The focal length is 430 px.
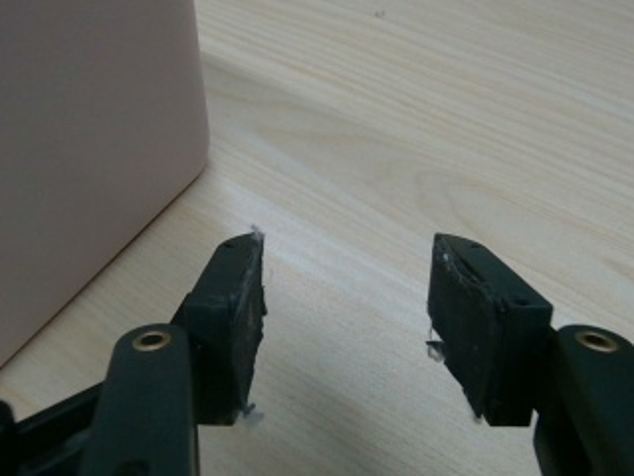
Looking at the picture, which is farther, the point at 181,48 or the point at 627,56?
the point at 627,56

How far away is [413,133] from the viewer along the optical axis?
204mm

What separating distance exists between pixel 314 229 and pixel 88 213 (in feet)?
0.258

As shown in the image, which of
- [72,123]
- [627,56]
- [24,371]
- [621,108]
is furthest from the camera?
[627,56]

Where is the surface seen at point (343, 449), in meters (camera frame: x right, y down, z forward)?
(0.008, 0.062, 0.126)

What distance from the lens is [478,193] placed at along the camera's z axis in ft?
0.615

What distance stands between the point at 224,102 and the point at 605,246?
17.8cm

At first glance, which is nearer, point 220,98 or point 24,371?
point 24,371

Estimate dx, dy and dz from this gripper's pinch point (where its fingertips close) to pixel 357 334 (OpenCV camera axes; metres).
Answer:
(0.007, 0.026, 0.033)

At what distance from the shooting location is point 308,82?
219 mm

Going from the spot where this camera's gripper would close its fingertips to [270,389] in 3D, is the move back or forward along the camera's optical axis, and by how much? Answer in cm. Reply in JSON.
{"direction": "forward", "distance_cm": 2.0}

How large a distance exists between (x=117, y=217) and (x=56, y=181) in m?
0.030

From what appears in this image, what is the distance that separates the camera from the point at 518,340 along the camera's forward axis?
2.83 inches

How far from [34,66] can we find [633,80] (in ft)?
0.969

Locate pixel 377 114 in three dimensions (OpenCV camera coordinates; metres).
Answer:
(0.029, -0.060, 0.210)

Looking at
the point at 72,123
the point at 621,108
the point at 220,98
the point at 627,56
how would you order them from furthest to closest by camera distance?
1. the point at 627,56
2. the point at 621,108
3. the point at 220,98
4. the point at 72,123

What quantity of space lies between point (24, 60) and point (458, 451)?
151 mm

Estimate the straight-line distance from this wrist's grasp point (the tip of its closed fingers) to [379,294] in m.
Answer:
0.047

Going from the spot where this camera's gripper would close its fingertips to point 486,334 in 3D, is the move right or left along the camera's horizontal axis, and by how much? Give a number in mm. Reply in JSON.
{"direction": "right", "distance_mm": 22}

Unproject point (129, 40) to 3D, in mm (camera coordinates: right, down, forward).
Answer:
(-49, -52, 111)

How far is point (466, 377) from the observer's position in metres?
0.083

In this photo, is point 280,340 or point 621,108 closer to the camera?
point 280,340

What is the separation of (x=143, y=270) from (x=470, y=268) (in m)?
0.113

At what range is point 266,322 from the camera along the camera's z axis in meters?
0.144

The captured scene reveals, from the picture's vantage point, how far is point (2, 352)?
12.4 cm

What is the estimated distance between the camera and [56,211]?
0.384 ft

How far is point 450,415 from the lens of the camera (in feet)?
0.439
